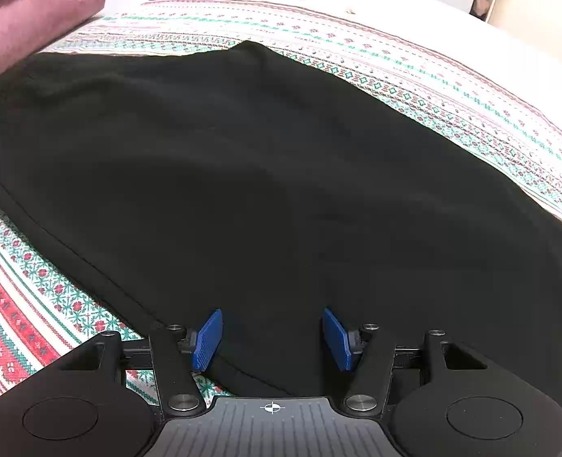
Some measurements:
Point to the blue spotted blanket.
not in this picture

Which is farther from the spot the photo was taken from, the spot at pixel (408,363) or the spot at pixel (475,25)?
spot at pixel (475,25)

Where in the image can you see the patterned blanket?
(435,82)

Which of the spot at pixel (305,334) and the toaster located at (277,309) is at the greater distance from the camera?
toaster not visible

